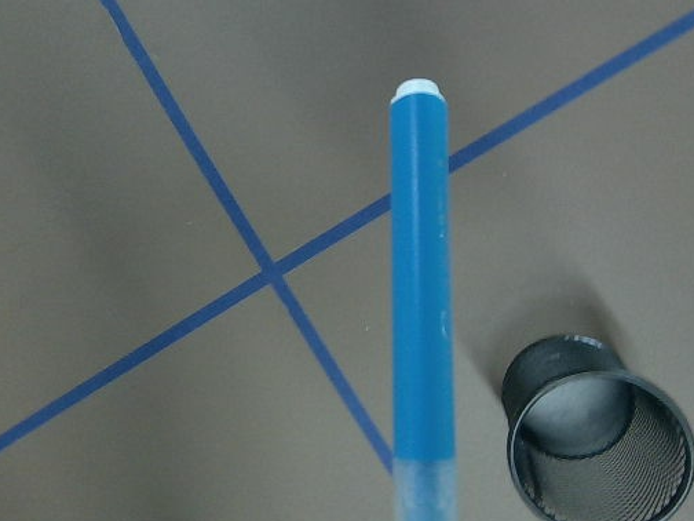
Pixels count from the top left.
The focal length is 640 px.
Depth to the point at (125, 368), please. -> Around 470 millimetres.
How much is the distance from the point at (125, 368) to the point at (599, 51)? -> 390 millimetres or so.
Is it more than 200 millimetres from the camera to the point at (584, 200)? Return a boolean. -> true
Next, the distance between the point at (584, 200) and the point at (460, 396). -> My estimate is 152 millimetres.
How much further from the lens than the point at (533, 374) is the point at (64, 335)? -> Around 111 millimetres, I think.
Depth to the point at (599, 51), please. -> The camera is 390 millimetres from the point at (599, 51).
